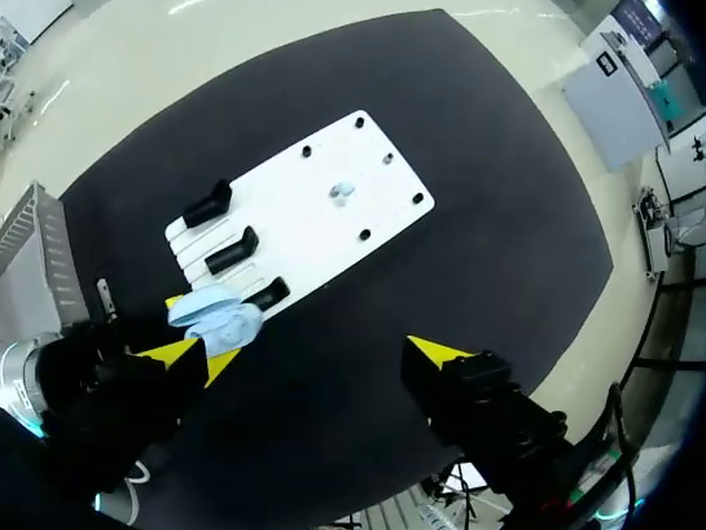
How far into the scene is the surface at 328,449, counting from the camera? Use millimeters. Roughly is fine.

Around 284mm.

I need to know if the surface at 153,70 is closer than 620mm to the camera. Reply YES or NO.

YES.

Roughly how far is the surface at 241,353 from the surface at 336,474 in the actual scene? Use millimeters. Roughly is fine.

Around 207mm.

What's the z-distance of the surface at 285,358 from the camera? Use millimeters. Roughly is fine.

Around 287mm.

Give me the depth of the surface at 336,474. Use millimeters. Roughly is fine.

Around 281mm.

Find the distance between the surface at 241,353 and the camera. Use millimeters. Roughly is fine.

Around 280mm.

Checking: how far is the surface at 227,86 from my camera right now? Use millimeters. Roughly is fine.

Around 305mm.

